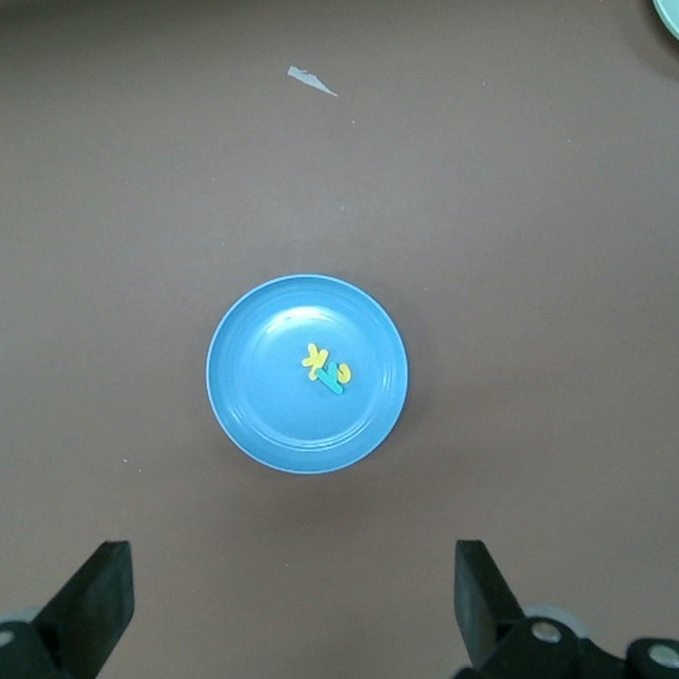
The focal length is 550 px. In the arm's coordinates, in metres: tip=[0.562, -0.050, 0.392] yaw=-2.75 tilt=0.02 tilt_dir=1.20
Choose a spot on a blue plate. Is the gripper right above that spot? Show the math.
Blue plate: at (307, 360)
Where the gripper would land: (326, 366)
Offset right in the image ≈ -0.019 m
Offset up in the image ≈ 0.007 m
Image right, in the arm's axes = (cos(yaw), sin(yaw)) = (cos(-2.75), sin(-2.75)) = (-0.924, -0.382)
Image up, in the arm's axes = (-sin(yaw), cos(yaw)) = (0.382, -0.924)
Move = offset right × image right + offset up × image up = -0.019 × (-0.924, -0.382) + 0.007 × (0.382, -0.924) = (0.020, 0.001) m
Goal = tip + move = (0.562, -0.050) + (0.020, 0.001) = (0.582, -0.049) m
Length of the move = √(0.020² + 0.001²) = 0.02002 m
Lined up (within 0.02 m)? 0.02002 ≥ 0.02, so no
